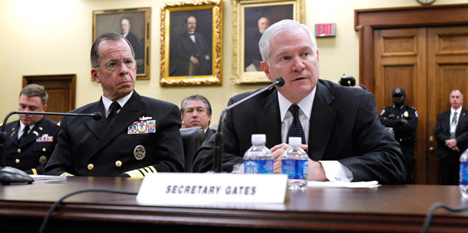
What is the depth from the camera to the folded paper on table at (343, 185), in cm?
165.2
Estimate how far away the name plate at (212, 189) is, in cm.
110.5
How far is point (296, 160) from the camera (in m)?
1.556
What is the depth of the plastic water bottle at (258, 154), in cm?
152.8
